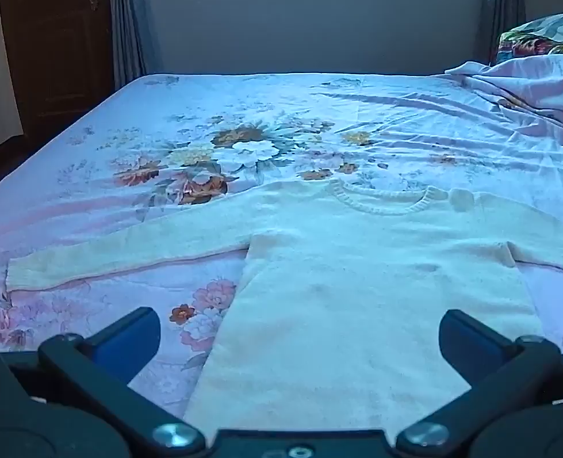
(1) Identify the one closer to the camera: the spot at pixel (312,13) or the spot at pixel (200,119). Tell me briefly.
Solution: The spot at pixel (200,119).
(2) Compare the spot at pixel (397,69) with the spot at pixel (422,261): which one is closer to the camera? Tell me briefly.
Solution: Looks like the spot at pixel (422,261).
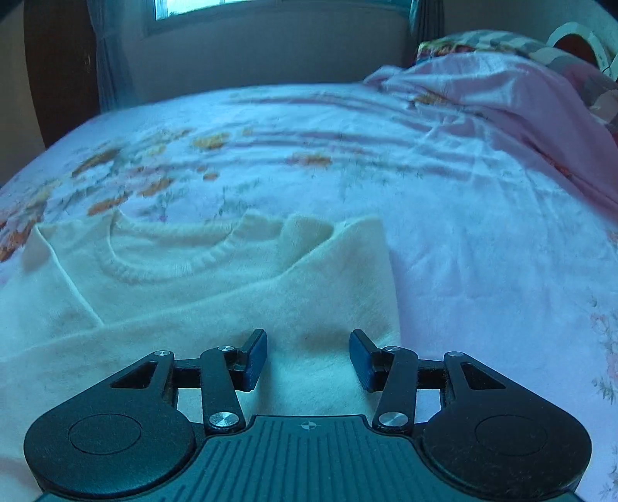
(3) Identify the one closer to the camera: the spot at pixel (466,368) or the spot at pixel (361,201). Tell me briefly.
Solution: The spot at pixel (466,368).
(4) Compare the spot at pixel (509,100) with the spot at pixel (339,37): which one is closer to the camera? Tell me briefly.
Solution: Looks like the spot at pixel (509,100).
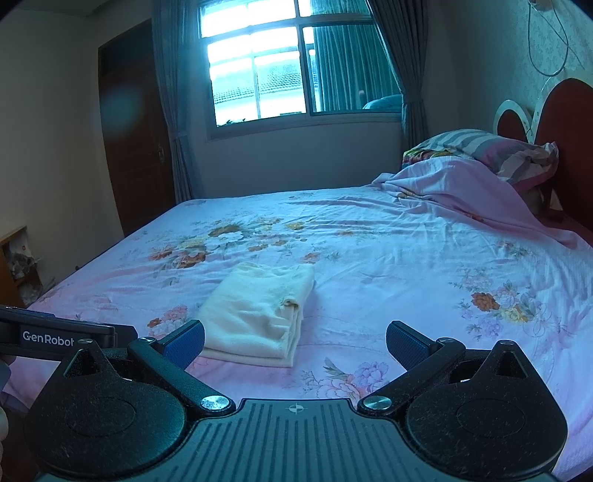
(5) Identify the one closer to the camera: the spot at pixel (447,207) or the spot at pixel (133,68). Tell me briefly.
Solution: The spot at pixel (447,207).
(6) Compare the spot at pixel (277,53) with the spot at pixel (485,54): which one is closer to the camera? Tell me briefly.
Solution: Looks like the spot at pixel (485,54).
